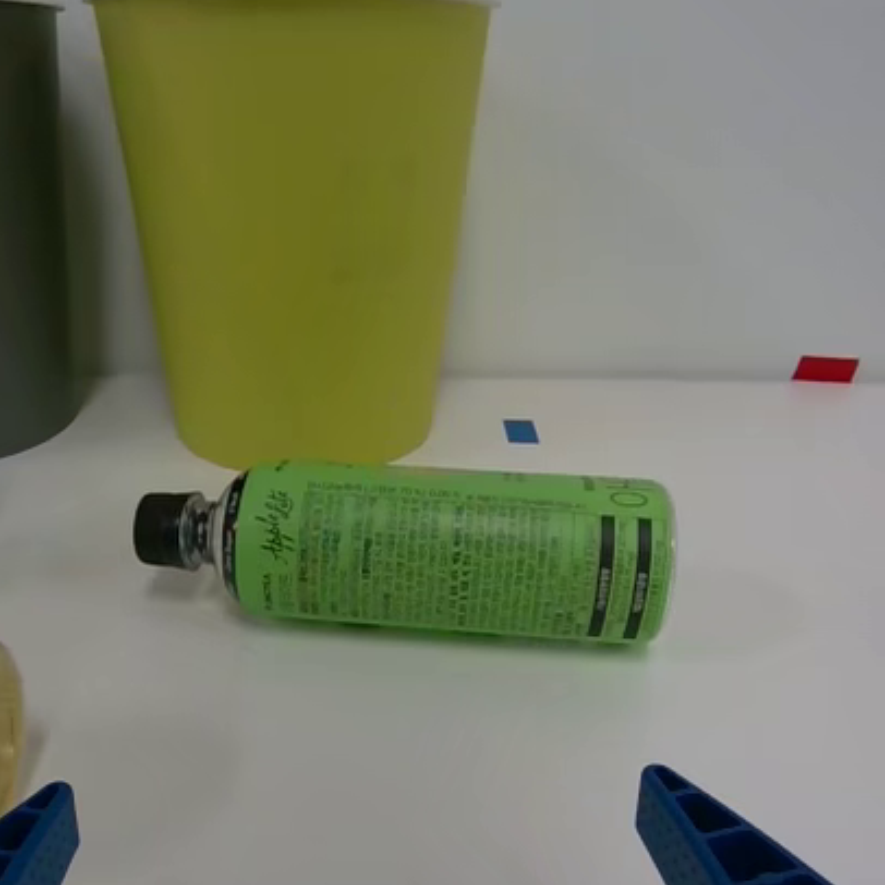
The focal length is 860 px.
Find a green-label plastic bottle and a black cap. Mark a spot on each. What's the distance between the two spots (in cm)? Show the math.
Green-label plastic bottle: at (328, 541), depth ≈ 31.3 cm
Black cap: at (155, 528), depth ≈ 34.0 cm
Offset in the image plane ≈ 7.0 cm
Depth offset = 34.0 − 31.3 = 2.7 cm
Straight-line distance = √(offset in the image plane² + depth offset²) = √(7.0² + 2.7²) = 7.5 cm
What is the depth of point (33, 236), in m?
0.46
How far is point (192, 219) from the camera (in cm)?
40.7
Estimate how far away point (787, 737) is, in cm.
29.5
